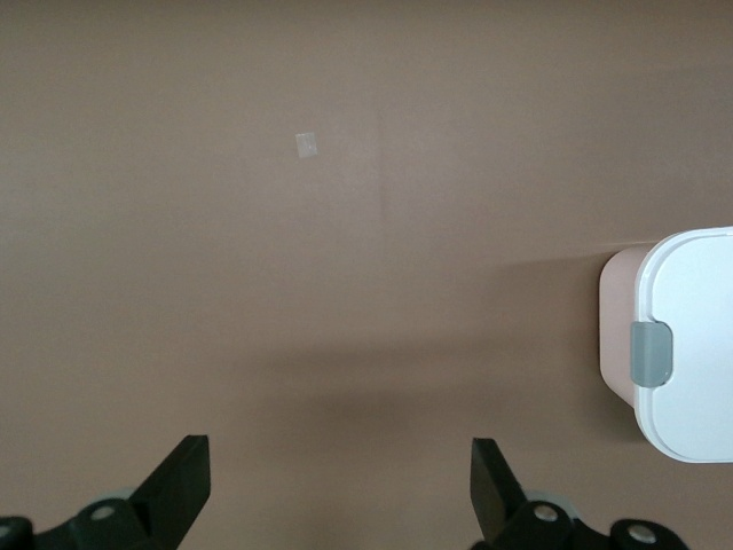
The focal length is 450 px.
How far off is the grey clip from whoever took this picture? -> 0.431 meters.
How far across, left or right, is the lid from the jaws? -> Right: 0.315 meters.
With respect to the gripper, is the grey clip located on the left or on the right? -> Right.
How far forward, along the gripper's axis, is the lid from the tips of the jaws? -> 0.267 meters.
